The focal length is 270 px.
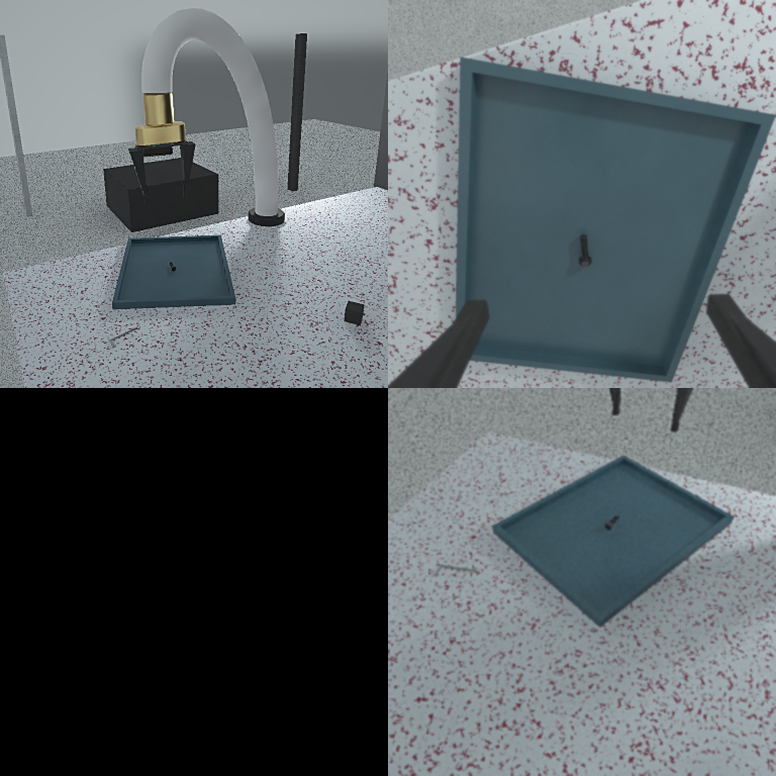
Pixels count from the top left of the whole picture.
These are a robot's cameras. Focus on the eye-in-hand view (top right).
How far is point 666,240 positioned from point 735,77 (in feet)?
0.418

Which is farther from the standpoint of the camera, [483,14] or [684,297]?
[483,14]

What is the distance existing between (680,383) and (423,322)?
263 mm

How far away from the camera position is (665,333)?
0.256 meters

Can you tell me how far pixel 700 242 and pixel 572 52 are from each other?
0.571 ft

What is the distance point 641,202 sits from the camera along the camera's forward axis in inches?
8.33

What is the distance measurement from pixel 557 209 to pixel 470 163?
2.81 inches

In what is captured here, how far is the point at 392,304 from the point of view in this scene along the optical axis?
9.62 inches

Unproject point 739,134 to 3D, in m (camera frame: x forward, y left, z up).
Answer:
(0.195, -0.113, 0.043)

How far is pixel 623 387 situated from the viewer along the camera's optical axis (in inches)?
11.17

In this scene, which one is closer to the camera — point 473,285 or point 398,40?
point 473,285

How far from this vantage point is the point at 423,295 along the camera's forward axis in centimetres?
24.2

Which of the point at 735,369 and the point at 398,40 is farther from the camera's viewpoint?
the point at 398,40

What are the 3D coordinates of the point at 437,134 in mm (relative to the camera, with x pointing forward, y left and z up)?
(195, 103, 42)

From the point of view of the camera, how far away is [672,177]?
205mm

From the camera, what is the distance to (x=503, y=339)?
0.256 m

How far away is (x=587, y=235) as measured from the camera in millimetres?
220
